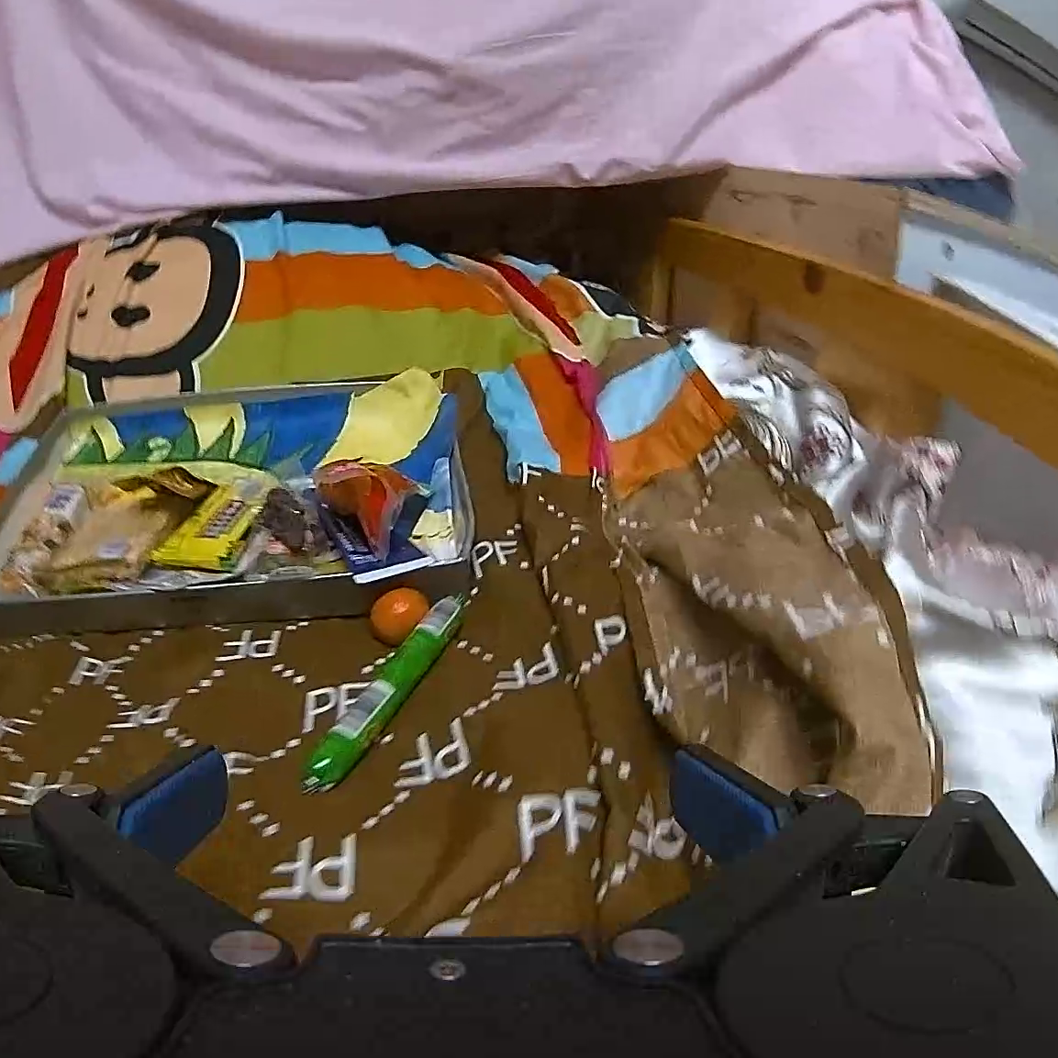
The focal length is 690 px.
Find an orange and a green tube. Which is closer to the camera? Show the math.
Orange: pixel (402, 608), depth ≈ 37.1 cm
Green tube: pixel (340, 749), depth ≈ 28.8 cm
Comparison: 28.8 < 37.1
Closer to the camera: green tube
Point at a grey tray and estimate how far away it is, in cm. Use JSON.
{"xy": [336, 595], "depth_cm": 39.1}
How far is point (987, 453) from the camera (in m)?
0.29
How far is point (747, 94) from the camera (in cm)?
51.9
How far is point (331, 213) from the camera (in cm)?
69.4
